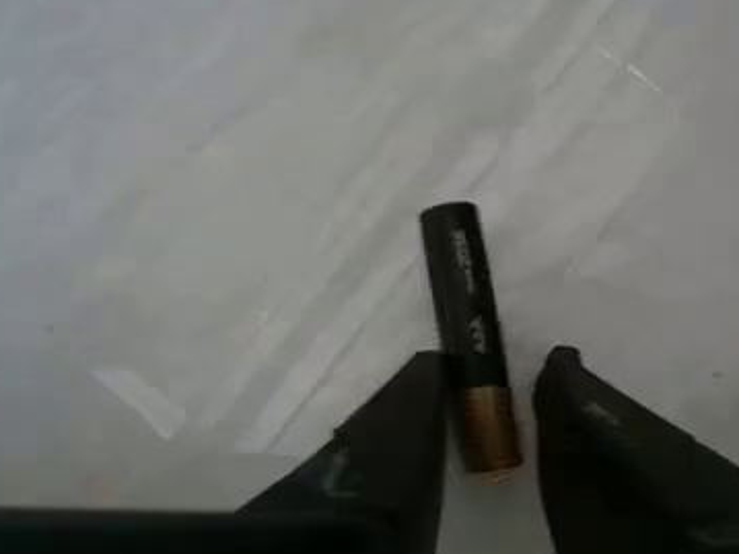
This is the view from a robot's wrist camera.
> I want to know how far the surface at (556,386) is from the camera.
8.8 centimeters
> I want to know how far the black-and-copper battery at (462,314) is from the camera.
10.5 centimeters
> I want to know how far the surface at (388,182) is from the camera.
11.8 centimeters
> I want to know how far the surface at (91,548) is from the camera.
3.6 centimeters
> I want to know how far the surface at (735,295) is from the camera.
10.5 centimeters
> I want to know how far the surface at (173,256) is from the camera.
12.1 centimeters
